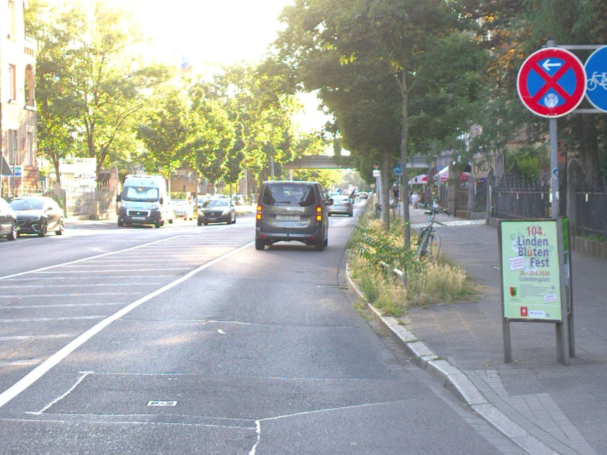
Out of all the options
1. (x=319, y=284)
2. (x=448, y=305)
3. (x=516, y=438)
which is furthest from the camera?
(x=319, y=284)

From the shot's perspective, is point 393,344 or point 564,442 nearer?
point 564,442

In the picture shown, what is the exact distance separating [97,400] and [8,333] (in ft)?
16.8

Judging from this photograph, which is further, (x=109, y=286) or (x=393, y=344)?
(x=109, y=286)

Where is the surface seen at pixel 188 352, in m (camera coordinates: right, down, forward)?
(-1.19, 1.29, 15.51)

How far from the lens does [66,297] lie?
2309 cm

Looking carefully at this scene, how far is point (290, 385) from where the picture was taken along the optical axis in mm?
13434

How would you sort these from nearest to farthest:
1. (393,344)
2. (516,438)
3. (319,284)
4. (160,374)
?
(516,438)
(160,374)
(393,344)
(319,284)

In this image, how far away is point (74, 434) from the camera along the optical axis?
10253 millimetres

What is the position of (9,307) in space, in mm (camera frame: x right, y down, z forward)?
(-4037, 1092, 20576)

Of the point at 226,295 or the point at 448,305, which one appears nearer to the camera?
the point at 448,305

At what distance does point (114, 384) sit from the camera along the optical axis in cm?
1293

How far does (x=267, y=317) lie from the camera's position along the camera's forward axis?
793 inches

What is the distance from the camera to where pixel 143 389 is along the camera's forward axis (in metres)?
12.6

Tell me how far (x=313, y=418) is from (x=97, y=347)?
4.90m

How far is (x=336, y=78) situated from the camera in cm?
3784

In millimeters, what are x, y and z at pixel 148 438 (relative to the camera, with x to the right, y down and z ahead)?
(-1045, 1416, 10121)

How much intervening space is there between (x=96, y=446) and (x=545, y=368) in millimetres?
5228

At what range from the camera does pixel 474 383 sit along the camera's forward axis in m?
12.8

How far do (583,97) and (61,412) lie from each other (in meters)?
5.18

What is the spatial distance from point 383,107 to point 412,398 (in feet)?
88.9

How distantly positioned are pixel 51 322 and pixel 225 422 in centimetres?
792

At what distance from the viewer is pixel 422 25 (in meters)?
24.8
